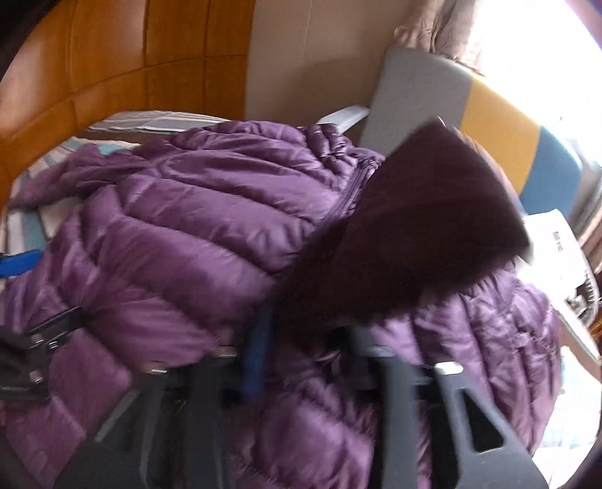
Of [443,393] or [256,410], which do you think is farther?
[256,410]

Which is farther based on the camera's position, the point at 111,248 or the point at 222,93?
the point at 222,93

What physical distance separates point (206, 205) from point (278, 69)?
1.423 m

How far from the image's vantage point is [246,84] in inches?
48.77

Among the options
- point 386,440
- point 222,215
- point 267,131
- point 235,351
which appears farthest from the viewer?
point 267,131

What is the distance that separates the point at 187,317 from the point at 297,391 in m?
0.068

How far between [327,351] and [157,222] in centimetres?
14.5

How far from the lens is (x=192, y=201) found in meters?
0.164

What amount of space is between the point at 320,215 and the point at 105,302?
0.162 m

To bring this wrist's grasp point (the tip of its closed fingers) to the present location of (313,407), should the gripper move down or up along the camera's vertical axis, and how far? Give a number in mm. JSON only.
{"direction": "down", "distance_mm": 36}

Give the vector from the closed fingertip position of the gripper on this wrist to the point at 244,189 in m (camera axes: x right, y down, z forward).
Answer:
(-0.048, -0.087, 0.052)

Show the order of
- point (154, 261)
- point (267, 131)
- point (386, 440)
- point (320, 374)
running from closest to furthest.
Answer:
point (386, 440)
point (320, 374)
point (154, 261)
point (267, 131)

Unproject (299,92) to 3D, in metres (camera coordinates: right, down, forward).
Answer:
(-0.016, -0.944, 1.143)

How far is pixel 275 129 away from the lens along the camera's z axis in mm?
246

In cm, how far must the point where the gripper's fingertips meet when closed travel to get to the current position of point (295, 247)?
4.4

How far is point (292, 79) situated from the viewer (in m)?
1.105

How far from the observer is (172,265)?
0.404 ft

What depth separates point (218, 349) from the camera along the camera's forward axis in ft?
0.257

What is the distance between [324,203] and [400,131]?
807mm

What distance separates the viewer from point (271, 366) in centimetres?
10.3

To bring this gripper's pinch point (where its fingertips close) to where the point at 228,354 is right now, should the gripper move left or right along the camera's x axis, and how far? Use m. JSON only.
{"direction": "left", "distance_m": 0.028}

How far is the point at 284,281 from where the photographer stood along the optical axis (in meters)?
0.131

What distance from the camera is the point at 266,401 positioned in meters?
0.090

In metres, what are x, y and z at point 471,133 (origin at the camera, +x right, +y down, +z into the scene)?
(0.657, -0.455, 0.631)

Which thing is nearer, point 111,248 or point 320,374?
point 320,374

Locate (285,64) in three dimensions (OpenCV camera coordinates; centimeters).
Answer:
(-9.9, -112.0, 105.4)

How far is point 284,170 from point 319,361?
164mm
